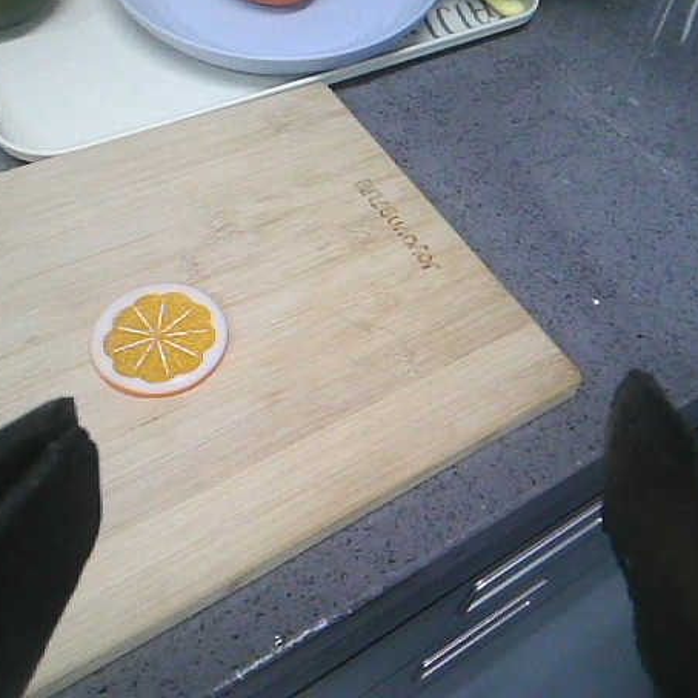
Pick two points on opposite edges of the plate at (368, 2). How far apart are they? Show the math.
Real size ≈ 18.2 cm
Opposite edges: (132, 16), (423, 16)
Size in the image = 423 - 132 = 291 px
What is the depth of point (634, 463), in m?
0.10
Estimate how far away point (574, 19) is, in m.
0.55
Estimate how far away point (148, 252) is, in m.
0.36
